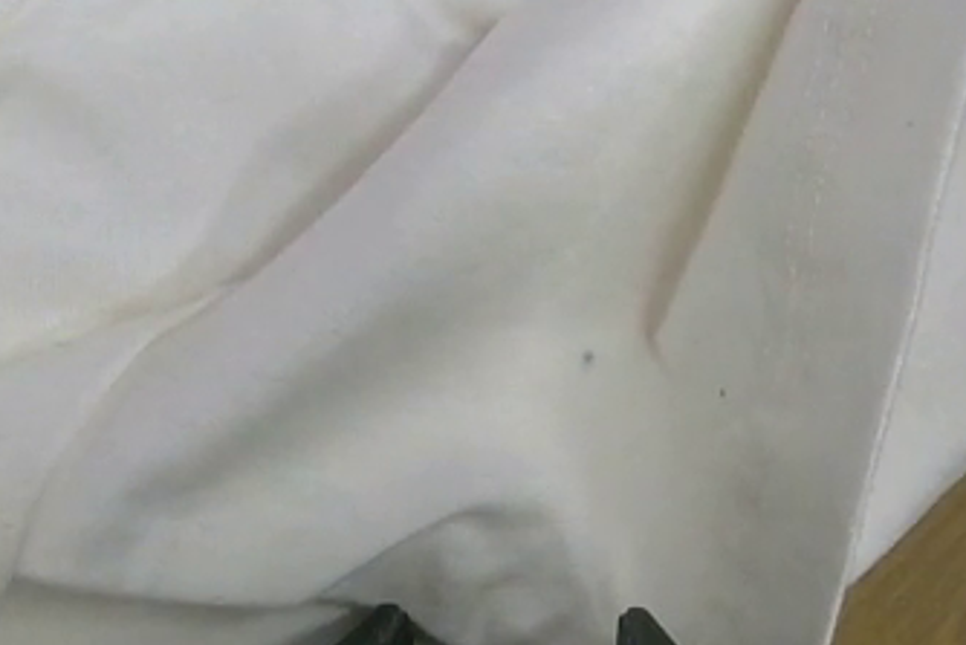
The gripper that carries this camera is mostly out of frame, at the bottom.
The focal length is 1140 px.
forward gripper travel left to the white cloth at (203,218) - 0.026 m.
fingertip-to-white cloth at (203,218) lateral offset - 0.034 m to the left.
